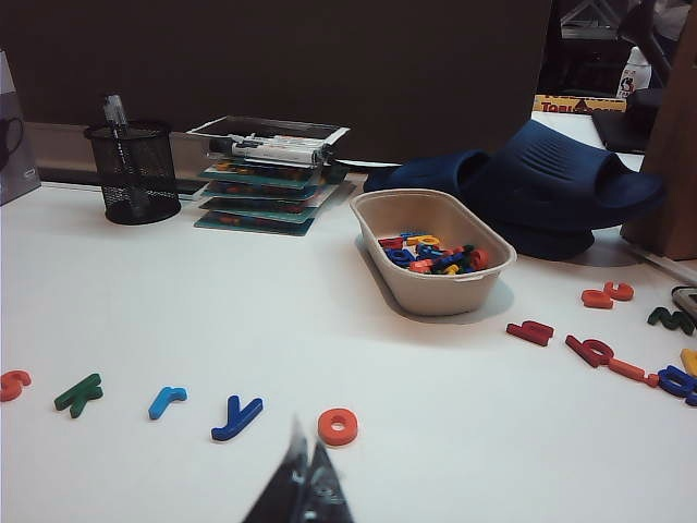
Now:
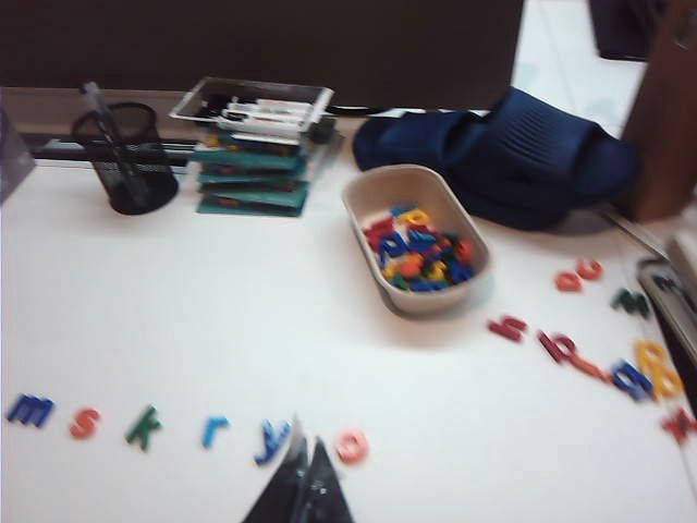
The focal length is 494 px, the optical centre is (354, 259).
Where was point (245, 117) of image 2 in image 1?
[260, 144]
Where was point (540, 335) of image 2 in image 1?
[569, 339]
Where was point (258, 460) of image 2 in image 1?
[218, 436]
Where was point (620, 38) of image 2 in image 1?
[624, 137]
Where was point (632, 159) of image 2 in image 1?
[655, 181]
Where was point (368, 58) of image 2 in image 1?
[385, 114]
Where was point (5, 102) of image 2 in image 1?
[30, 138]
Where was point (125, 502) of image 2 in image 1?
[34, 469]
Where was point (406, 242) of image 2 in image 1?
[416, 256]
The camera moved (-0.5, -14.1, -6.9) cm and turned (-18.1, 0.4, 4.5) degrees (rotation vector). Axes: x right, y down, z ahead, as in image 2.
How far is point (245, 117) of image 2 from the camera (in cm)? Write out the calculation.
Match in image 1: (260, 144)
Lens distortion: small
Corrected for the turn = (260, 144) rotated by (18.1, -0.4, -4.5) degrees = (227, -31)
Shift in y = -31 - 117 = -148 px
Pixels from centre = -31 - 259 = -290 px
Depth = (focal length · move down - pixels from centre · move ahead) / shift = (494 · (-14.1) - (-290) · (-6.9)) / (-148) = (-6965.4 - 2001) / (-148) = -8966.4 / (-148) = 60.6 cm
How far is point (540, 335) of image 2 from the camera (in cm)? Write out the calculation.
Match in image 1: (569, 339)
Lens distortion: small
Corrected for the turn = (569, 339) rotated by (18.1, -0.4, -4.5) degrees = (565, 165)
Shift in y = 165 - 335 = -170 px
Pixels from centre = 165 - 259 = -94 px
Depth = (focal length · move down - pixels from centre · move ahead) / shift = (494 · (-14.1) - (-94) · (-6.9)) / (-170) = (-6965.4 - 648.6) / (-170) = -7614 / (-170) = 44.8 cm
